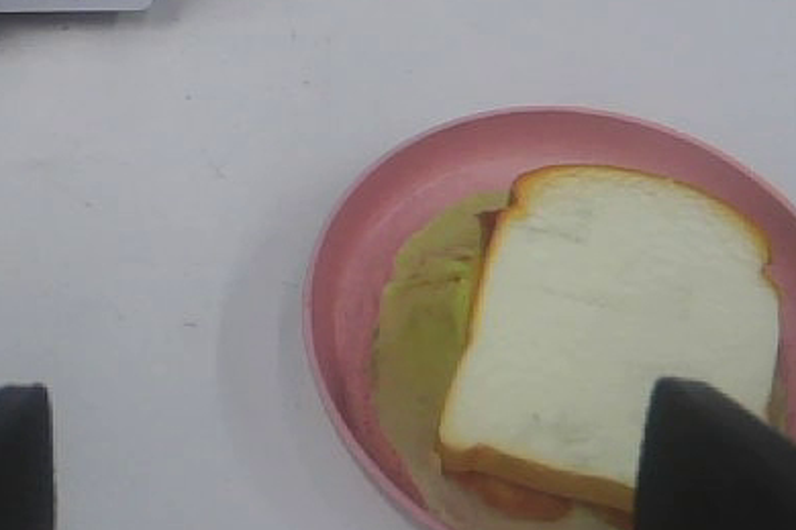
* **tool tip to the sandwich at pixel x=613, y=325:** 10 in
* **the round pink plate at pixel x=590, y=119 side relative to gripper (left/right):** right
